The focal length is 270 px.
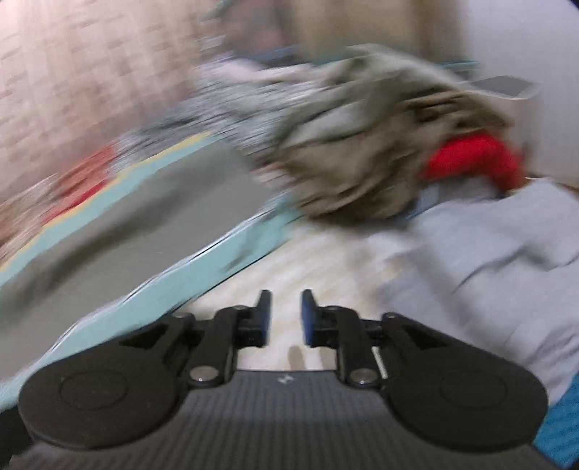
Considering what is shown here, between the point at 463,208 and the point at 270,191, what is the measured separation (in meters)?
0.291

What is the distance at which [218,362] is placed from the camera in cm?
6.1

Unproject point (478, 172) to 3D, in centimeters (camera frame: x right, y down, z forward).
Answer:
(20.2, -6.3, 22.3)

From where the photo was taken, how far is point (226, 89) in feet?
2.611

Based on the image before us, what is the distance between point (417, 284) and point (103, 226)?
1.716 ft

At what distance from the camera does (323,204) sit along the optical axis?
28.8 centimetres

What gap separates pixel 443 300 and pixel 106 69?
1321 mm

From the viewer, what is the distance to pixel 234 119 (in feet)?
2.157

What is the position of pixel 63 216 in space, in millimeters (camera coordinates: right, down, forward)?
(-497, -37, 460)

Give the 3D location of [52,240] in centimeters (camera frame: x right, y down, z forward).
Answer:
(-49.4, 1.6, 41.9)

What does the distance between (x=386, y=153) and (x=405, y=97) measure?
0.059 meters

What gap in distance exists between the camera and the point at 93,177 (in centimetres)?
65.0

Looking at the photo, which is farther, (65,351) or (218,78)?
(218,78)

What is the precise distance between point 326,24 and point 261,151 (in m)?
0.330

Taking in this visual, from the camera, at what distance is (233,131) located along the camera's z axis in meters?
0.569

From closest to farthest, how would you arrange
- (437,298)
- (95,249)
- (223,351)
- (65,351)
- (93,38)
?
1. (223,351)
2. (437,298)
3. (65,351)
4. (95,249)
5. (93,38)

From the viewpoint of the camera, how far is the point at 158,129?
838mm

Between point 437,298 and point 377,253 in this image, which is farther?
point 377,253

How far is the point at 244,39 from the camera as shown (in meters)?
0.858

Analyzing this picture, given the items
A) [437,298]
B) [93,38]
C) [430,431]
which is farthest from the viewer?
[93,38]

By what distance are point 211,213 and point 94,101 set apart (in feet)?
3.187

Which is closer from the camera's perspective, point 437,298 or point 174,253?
point 437,298

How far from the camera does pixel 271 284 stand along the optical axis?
277 millimetres
